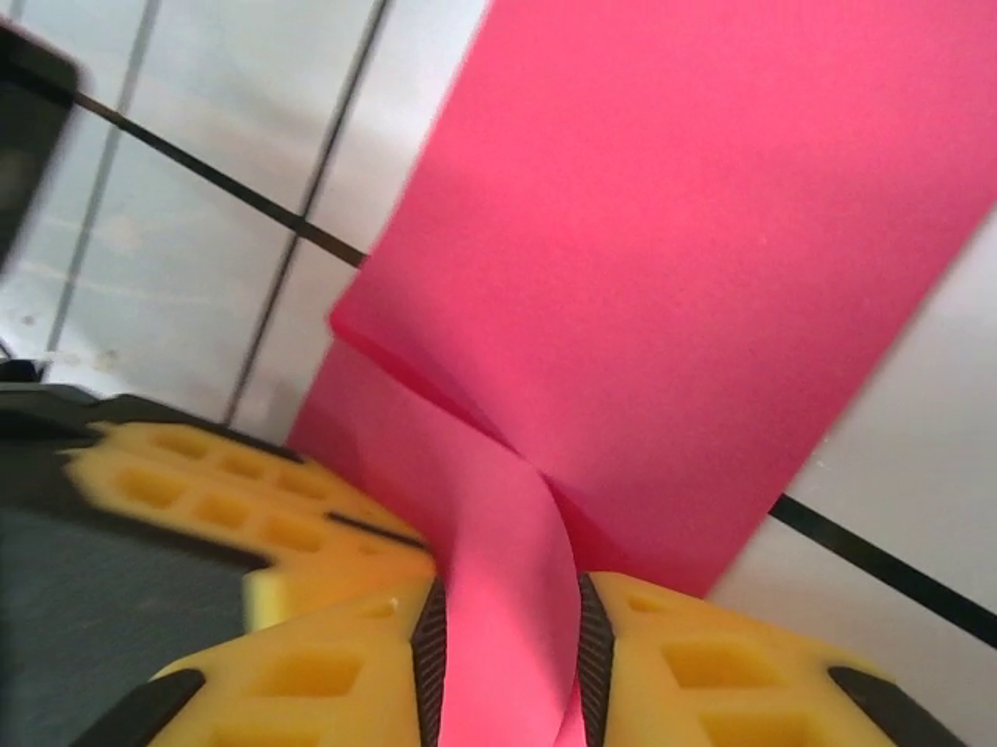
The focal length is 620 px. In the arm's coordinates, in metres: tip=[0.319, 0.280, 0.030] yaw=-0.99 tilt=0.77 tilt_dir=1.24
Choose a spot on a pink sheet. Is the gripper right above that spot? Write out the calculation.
Pink sheet: at (676, 217)
Going straight down, the gripper lands at: (565, 583)
Gap right in the picture ≈ 0.023 m
Gap up in the picture ≈ 0.061 m
Picture right, in the arm's axes = (cos(yaw), sin(yaw)) = (cos(-0.99), sin(-0.99)) = (0.549, -0.836)
Picture up, in the arm's axes = (-sin(yaw), cos(yaw)) = (0.836, 0.549)
Move = gap right · picture right + gap up · picture up = 0.023 · (0.549, -0.836) + 0.061 · (0.836, 0.549) = (0.064, 0.014) m
New position = tip + move = (0.319, 0.280) + (0.064, 0.014) = (0.383, 0.294) m
Length of the move = √(0.064² + 0.014²) = 0.066 m
Lined up (within 0.02 m)? 0.066 ≥ 0.02, so no
